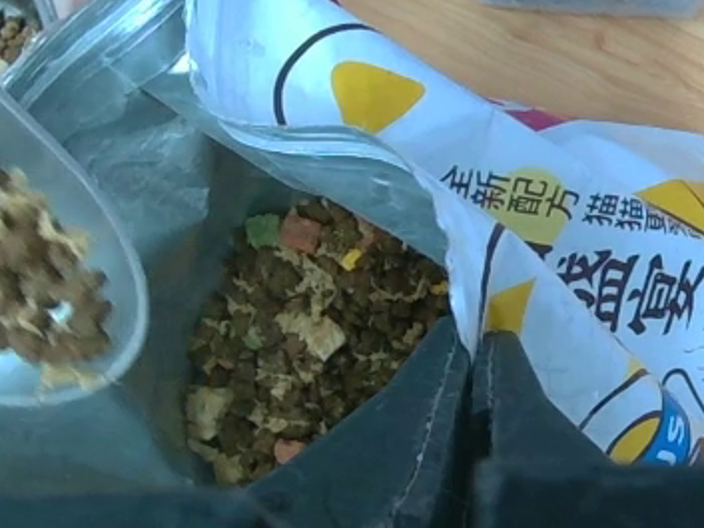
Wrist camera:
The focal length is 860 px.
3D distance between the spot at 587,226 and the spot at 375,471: 0.127m
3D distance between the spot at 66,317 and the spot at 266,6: 0.076m
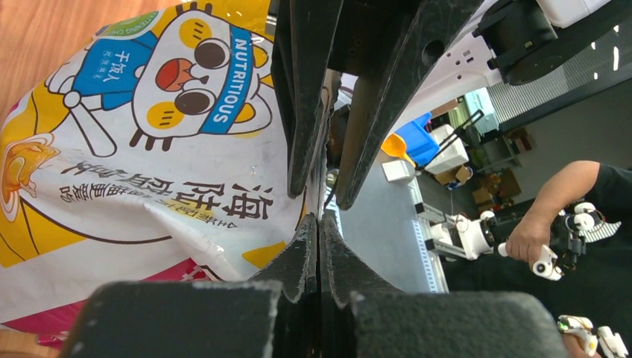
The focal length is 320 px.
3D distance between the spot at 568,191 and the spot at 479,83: 0.674m
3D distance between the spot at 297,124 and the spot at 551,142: 4.981m
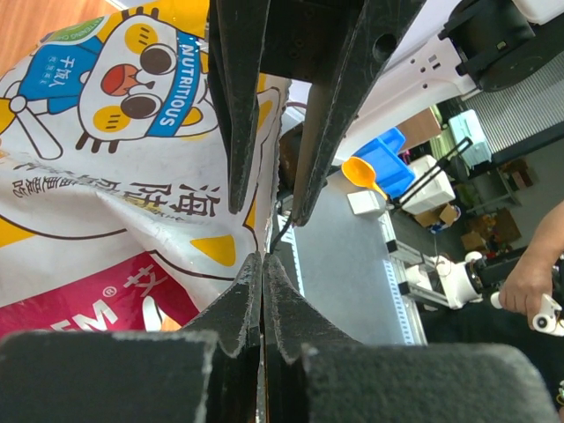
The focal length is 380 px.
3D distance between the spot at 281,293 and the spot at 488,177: 4.871m
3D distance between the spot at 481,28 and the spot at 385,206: 0.616m
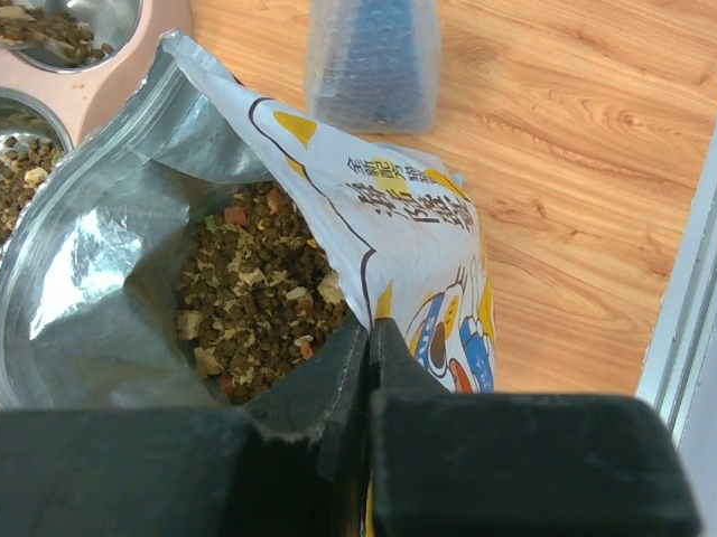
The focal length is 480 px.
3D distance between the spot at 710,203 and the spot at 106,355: 0.529m
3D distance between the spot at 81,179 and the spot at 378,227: 0.126m
